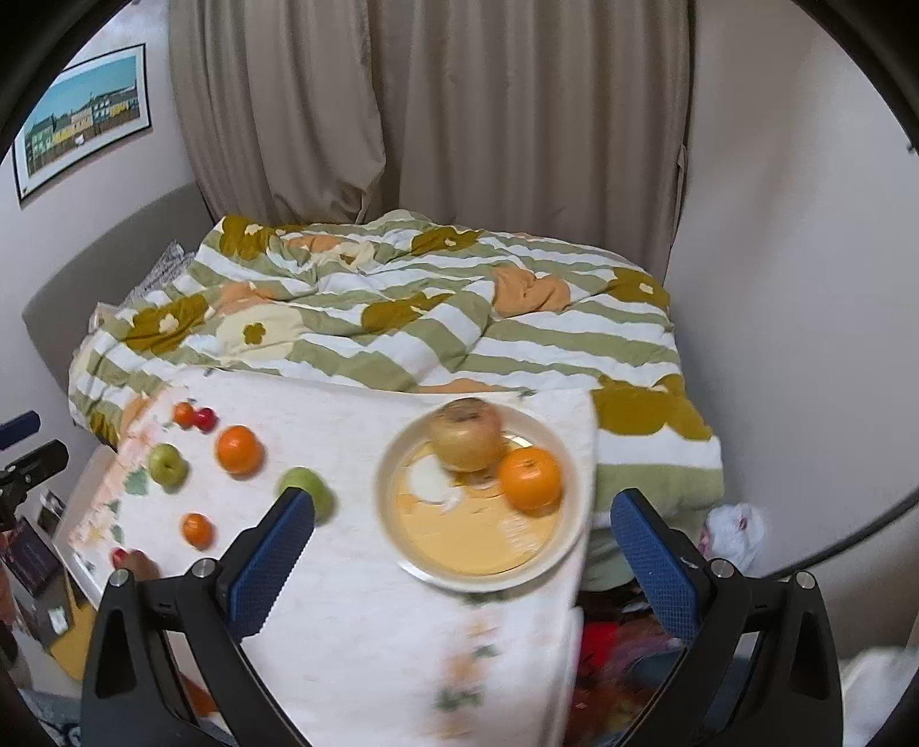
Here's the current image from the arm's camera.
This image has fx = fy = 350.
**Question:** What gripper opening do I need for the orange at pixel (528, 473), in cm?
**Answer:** 5.4 cm.

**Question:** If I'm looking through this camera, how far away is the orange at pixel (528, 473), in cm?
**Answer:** 29.4 cm.

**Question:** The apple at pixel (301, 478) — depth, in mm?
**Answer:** 300 mm.

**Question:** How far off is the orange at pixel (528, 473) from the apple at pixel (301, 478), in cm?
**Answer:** 20.7 cm.

